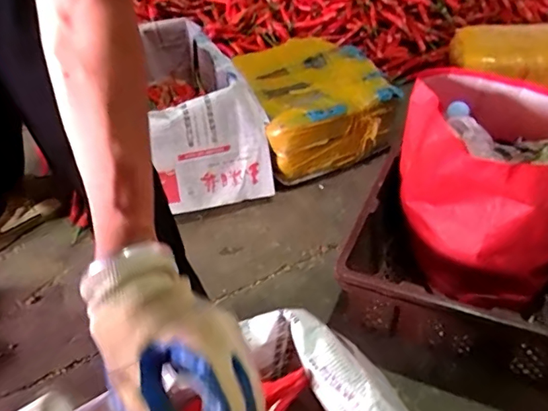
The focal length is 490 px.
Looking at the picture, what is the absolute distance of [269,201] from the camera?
1030 millimetres

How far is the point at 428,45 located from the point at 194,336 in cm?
139.8

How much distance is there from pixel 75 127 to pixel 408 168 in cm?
56.6

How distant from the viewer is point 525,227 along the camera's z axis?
2.088 ft

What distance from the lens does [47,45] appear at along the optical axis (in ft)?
1.147

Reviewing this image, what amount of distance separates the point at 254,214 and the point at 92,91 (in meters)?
0.696

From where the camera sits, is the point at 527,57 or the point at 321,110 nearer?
the point at 321,110

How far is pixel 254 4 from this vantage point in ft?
5.320

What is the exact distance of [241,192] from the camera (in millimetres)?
1010

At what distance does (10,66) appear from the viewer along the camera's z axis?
18.80 inches

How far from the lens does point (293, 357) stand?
0.440 m

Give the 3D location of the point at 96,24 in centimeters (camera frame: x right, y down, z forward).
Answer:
(-12.1, -12.3, 33.1)

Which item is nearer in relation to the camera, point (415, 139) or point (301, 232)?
point (415, 139)

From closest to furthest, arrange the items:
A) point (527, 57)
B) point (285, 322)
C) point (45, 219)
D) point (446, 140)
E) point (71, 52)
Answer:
1. point (71, 52)
2. point (285, 322)
3. point (446, 140)
4. point (45, 219)
5. point (527, 57)

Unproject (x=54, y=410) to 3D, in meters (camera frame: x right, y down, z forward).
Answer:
(-0.136, 0.127, 0.303)

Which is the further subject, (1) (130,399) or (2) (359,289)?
(2) (359,289)

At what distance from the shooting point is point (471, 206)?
0.673 meters

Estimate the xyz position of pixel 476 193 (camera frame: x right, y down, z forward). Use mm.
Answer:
(274, -16, 658)

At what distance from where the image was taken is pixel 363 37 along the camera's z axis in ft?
4.918

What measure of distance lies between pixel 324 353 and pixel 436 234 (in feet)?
1.318

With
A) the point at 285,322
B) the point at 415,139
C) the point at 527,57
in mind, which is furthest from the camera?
the point at 527,57

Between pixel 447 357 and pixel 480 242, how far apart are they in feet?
0.613

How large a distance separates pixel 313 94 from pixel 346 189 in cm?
22.1
